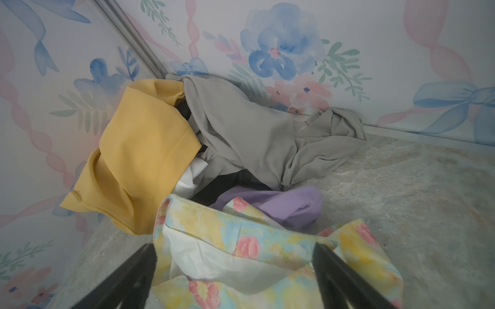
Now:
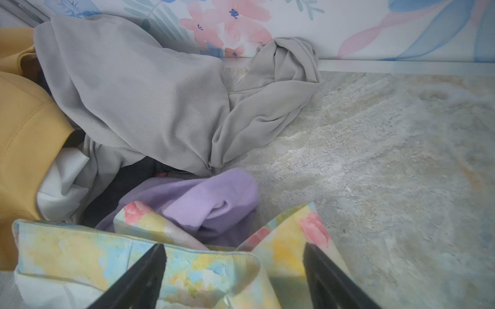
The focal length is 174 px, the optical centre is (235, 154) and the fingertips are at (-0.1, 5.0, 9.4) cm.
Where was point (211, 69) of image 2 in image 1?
[288, 120]
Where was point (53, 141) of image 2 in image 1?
[192, 150]
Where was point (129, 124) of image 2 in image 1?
[243, 147]
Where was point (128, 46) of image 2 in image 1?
[239, 100]
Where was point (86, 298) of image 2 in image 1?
[209, 252]
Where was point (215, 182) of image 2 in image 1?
[300, 191]
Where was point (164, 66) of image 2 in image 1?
[261, 116]
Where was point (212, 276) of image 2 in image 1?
[300, 249]
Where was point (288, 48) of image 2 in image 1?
[342, 116]
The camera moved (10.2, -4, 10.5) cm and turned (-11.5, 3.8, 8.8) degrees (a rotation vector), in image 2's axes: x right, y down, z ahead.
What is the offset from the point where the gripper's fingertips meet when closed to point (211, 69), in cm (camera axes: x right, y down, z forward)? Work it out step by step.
Same point in image 1: (288, 120)
Lens distortion: small
Corrected for the turn = (288, 120) rotated by (11.5, -3.8, -8.8) degrees = (270, 75)
Shift in x = 270 − 211 = 59 px
Pixels from centre = 270 − 235 = 35 px
Depth = (focal length × move right − pixels from centre × move ahead) / shift = (174 × 10.2 − 35 × 10.5) / 59 = (1774.8 − 367.5) / 59 = 1407.3 / 59 = 23.9 cm
Right of the camera ≈ -3.3 cm
Down from the camera ≈ -11.0 cm
Offset = (right, down, depth) − fingertips = (-3.3, -11.0, 23.9) − (-0.1, 5.0, 9.4) = (-3.2, -16.0, 14.5) cm
Would closing now pinch that exact spot? no
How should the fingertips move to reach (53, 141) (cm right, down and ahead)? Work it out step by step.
Same point in image 1: (192, 150)
Lens distortion: small
Corrected for the turn = (192, 150) rotated by (11.5, -3.8, -8.8) degrees = (176, 122)
Shift in x = 176 − 53 = 123 px
Pixels from centre = 176 − 235 = -59 px
Depth = (focal length × move right − pixels from centre × move ahead) / shift = (174 × 10.2 − (-59) × 10.5) / 123 = (1774.8 − (-619.5)) / 123 = 2394.3 / 123 = 19.5 cm
Right of the camera = (x − centre x) × depth / focal length = (53 − 235) × 19.5 / 174 = -20.4 cm
Down from the camera = (y − centre y) × depth / focal length = (141 − 154) × 19.5 / 174 = -1.5 cm
Offset = (right, down, depth) − fingertips = (-20.4, -1.5, 19.5) − (-0.1, 5.0, 9.4) = (-20.3, -6.5, 10.1) cm
Would closing now pinch that exact spot? no
